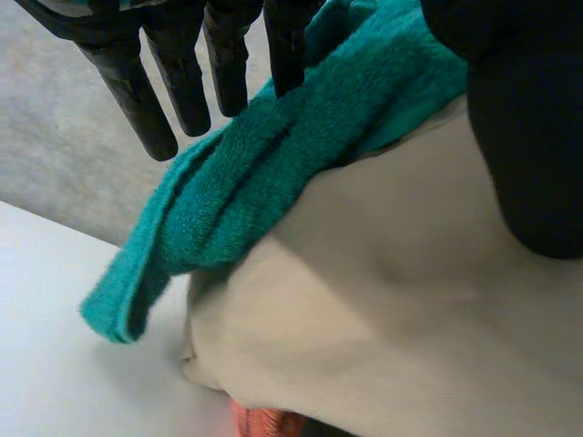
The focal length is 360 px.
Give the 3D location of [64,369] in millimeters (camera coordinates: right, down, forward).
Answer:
(-207, 134, 321)

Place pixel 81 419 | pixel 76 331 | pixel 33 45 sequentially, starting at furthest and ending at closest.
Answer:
pixel 33 45
pixel 76 331
pixel 81 419

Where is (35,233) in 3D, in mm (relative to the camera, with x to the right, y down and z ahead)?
(-315, 15, 435)

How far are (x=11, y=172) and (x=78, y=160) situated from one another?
3.18 inches

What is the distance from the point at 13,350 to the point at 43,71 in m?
0.338

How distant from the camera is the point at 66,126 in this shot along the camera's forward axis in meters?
0.463

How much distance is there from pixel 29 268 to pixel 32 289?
0.033 m

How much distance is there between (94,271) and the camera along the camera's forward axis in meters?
0.436

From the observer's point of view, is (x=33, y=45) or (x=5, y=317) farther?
(x=33, y=45)

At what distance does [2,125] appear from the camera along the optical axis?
44.5cm

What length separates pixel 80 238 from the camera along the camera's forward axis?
1.540 ft

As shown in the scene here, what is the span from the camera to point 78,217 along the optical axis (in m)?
0.488

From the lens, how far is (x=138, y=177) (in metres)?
0.499

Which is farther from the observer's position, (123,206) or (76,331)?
(123,206)

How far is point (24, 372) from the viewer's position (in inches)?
11.82

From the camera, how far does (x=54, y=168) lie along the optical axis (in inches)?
18.47

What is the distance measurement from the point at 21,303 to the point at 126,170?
211mm

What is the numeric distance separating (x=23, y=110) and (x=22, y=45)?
0.255 feet

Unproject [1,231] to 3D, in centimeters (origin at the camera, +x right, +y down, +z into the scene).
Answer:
(-33.8, 1.2, 41.1)

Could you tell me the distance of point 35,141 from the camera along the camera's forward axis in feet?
1.502

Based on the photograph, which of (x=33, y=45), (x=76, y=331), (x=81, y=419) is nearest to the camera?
(x=81, y=419)

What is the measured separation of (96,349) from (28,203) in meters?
0.246

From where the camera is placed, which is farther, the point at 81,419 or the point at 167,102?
the point at 167,102
